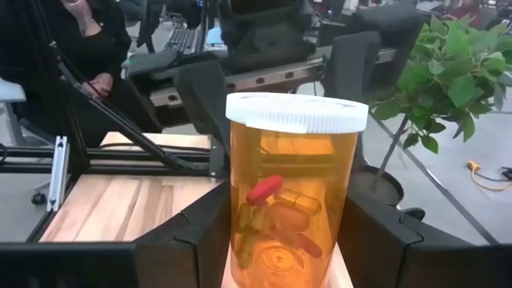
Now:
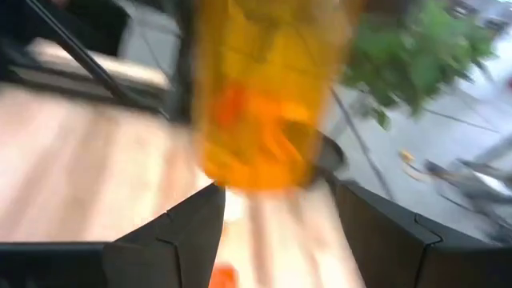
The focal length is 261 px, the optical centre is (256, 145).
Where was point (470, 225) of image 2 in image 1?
out of view
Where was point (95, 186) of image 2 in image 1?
hidden
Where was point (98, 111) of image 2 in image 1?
[157, 183]
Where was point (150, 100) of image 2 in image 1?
[198, 164]
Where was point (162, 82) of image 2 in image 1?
[207, 145]
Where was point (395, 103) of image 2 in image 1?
[438, 124]
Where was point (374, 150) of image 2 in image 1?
[433, 166]
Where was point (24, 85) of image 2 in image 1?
[97, 172]
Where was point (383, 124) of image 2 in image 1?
[432, 147]
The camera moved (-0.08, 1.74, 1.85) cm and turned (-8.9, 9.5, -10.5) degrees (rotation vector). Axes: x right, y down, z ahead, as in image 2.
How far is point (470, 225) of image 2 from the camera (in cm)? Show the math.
Same point in image 1: out of view, so can't triangulate
Depth by eye ≈ 222.1 cm
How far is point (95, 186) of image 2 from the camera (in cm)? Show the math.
Same point in image 1: hidden, so can't triangulate
Depth by eye ≈ 43.6 cm
